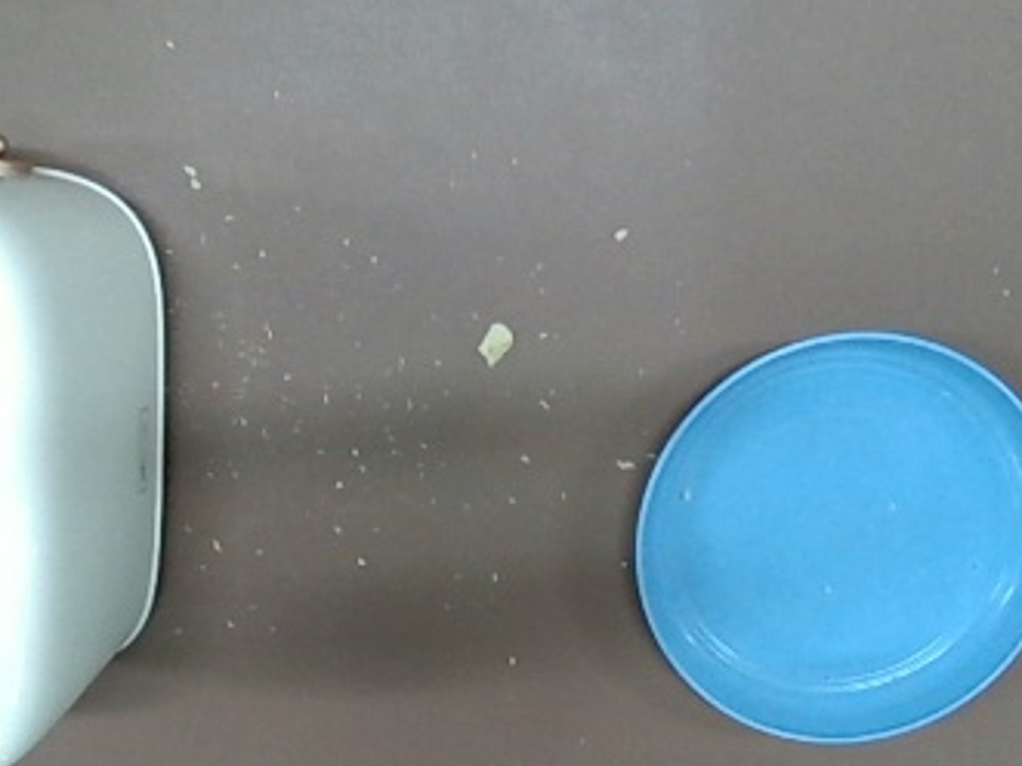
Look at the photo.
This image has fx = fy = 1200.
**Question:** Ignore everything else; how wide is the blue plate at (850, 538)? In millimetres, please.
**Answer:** 199 millimetres

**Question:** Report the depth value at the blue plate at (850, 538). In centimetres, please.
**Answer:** 56.8 centimetres

